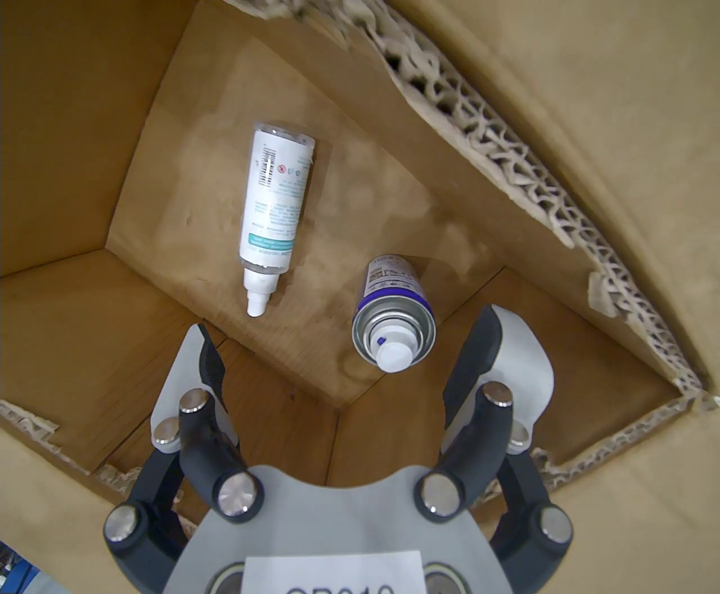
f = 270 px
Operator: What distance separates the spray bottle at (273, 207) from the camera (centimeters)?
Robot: 17.8 centimeters
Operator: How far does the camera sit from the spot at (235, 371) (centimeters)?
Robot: 24.8 centimeters
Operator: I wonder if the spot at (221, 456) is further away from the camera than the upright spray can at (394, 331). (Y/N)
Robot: N
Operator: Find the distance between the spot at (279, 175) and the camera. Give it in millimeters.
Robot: 171 millimeters
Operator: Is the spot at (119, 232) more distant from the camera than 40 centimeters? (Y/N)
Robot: N
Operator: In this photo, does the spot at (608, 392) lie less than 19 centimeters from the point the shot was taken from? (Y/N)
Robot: Y
